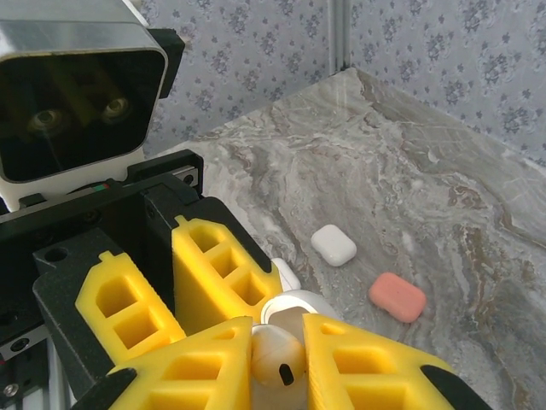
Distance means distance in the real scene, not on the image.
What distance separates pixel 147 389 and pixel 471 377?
0.380 m

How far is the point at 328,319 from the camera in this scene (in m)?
0.086

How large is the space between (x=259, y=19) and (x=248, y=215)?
0.429 m

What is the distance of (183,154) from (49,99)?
0.078 meters

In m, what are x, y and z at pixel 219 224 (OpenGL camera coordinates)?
(-0.021, -0.007, -0.126)

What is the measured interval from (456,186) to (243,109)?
0.496 metres

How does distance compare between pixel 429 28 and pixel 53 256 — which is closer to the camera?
pixel 53 256

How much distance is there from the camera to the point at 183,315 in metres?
0.133

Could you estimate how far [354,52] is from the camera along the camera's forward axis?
0.791m

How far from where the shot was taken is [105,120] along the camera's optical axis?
93 mm

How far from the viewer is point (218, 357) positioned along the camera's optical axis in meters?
0.069

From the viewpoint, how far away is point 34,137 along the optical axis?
84 millimetres

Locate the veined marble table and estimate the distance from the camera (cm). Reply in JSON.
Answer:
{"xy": [443, 171], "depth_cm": 52.3}

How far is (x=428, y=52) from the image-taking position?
61.1 centimetres

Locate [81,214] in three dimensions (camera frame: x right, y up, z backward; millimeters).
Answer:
(-64, -3, -110)

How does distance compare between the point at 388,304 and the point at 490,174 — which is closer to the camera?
the point at 388,304

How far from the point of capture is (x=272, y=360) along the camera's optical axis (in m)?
0.081

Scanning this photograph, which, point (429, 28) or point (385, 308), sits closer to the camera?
point (385, 308)
